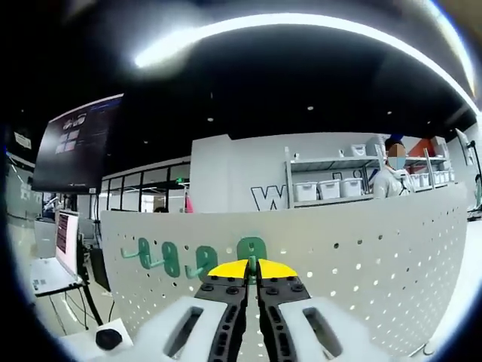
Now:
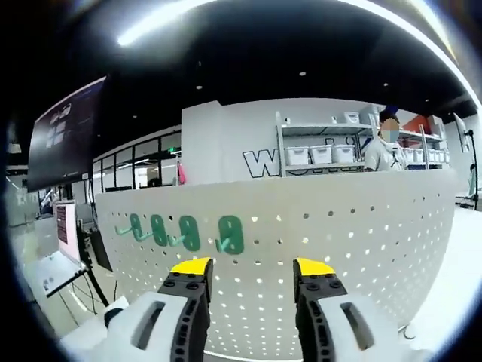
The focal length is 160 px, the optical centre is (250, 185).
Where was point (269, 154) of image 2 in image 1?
[278, 190]
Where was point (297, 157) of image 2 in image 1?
[306, 192]
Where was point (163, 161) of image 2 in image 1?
[170, 191]
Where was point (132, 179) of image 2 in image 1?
[139, 204]
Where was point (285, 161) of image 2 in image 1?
[293, 197]
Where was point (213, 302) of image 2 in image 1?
hidden
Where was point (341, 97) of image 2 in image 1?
[347, 130]
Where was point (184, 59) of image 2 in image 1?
[197, 90]
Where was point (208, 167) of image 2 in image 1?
[216, 200]
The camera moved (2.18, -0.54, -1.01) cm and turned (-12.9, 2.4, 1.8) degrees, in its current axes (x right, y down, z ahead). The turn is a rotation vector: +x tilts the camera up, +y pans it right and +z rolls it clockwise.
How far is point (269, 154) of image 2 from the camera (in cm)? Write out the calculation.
Match in image 1: (278, 190)
Lens distortion: small
With the camera's turn undone = (278, 190) rotated by (12.9, -2.4, -1.8) degrees = (271, 153)
Parallax in x = 271 - 269 = 2 px, too small to triangulate
Estimated depth ~ 264.6 cm
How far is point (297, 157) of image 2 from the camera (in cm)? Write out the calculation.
Match in image 1: (306, 192)
Lens distortion: small
With the camera's turn undone = (306, 192) rotated by (12.9, -2.4, -1.8) degrees = (299, 154)
Parallax in y = 154 - 157 = -3 px, too small to triangulate
Estimated depth ~ 200.2 cm
